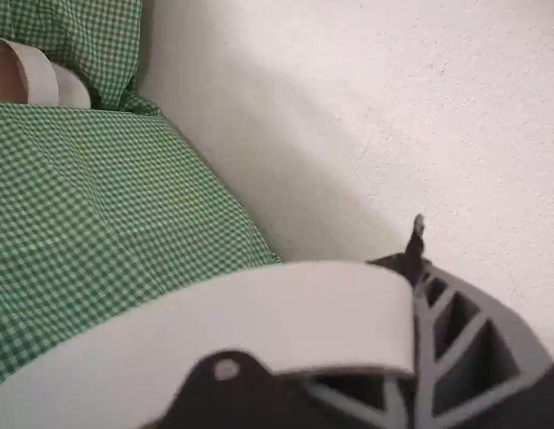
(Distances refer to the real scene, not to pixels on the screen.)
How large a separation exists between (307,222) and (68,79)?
0.261 metres

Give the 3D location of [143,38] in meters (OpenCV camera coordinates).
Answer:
(-0.158, -0.197, 0.597)

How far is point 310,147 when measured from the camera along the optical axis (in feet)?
1.585

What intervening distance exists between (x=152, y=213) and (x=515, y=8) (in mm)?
325

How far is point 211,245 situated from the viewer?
1.436ft

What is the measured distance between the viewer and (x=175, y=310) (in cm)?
11.5

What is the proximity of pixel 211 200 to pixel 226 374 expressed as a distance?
402mm

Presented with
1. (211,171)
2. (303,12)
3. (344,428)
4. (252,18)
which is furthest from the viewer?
(211,171)

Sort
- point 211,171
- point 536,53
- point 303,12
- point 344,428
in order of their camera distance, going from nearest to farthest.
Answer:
point 344,428, point 536,53, point 303,12, point 211,171

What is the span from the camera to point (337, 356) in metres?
0.095

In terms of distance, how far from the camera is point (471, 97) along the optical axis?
1.265 ft

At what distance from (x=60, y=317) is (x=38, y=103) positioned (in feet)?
0.740

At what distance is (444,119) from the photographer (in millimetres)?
402

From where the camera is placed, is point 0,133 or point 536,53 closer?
point 536,53

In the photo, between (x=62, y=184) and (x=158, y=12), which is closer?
(x=62, y=184)

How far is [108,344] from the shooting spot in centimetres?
11.4

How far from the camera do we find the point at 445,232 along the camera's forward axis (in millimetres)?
416

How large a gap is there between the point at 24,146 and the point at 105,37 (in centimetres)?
18.8

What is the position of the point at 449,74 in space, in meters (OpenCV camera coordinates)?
(0.136, -0.111, 0.394)

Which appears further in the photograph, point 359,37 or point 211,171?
point 211,171

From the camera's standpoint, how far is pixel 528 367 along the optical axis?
0.271ft

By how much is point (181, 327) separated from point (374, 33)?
1.239 ft

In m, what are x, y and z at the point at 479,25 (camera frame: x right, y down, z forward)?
(0.155, -0.149, 0.372)
